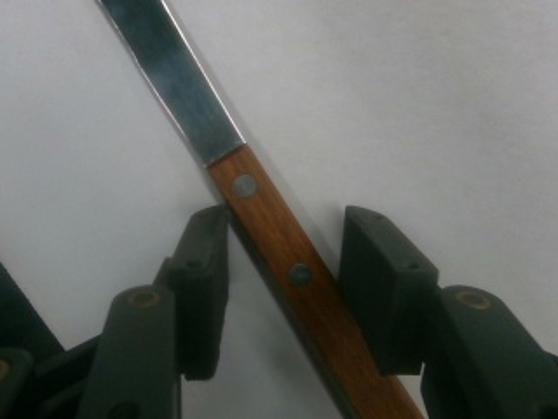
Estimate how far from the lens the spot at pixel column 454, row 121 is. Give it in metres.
Close to 0.115 metres.
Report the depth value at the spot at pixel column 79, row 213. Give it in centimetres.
Close to 10.5 centimetres.
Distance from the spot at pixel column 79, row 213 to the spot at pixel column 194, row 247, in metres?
0.052 metres
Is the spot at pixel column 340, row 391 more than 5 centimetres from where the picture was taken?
Yep
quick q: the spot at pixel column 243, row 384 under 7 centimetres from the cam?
Nope
